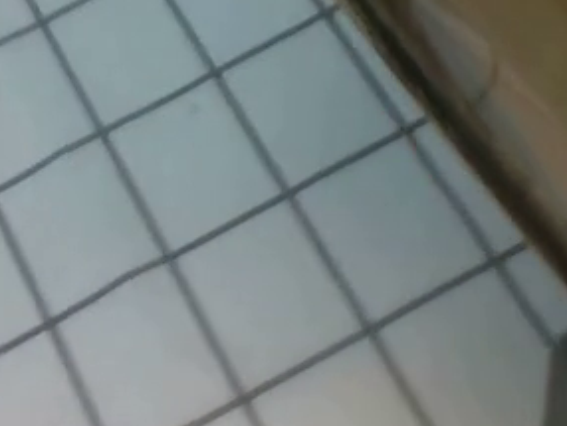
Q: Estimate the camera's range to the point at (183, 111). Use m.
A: It's roughly 0.375 m from the lens.
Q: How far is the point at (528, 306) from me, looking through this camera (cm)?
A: It's 33.7 cm away.
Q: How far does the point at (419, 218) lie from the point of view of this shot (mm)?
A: 352 mm, roughly.
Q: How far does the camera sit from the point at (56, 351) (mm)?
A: 346 mm, roughly.
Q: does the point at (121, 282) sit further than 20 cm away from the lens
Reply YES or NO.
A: YES
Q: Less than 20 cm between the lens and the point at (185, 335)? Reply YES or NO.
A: NO
